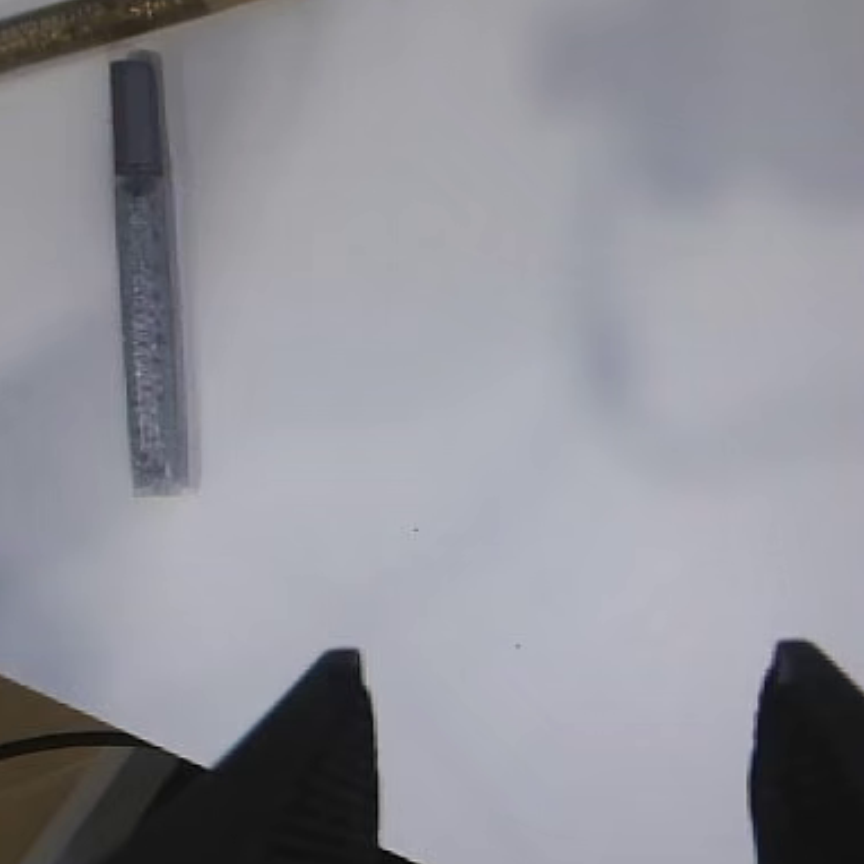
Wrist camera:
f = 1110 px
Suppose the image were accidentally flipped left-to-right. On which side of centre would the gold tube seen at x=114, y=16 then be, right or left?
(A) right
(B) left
A
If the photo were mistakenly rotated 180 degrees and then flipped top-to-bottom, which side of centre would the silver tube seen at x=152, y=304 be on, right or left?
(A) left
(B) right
B
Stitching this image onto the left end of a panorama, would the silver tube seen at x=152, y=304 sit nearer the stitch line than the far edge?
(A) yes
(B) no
B
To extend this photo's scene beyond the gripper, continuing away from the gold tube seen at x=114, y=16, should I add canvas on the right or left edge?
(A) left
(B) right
B
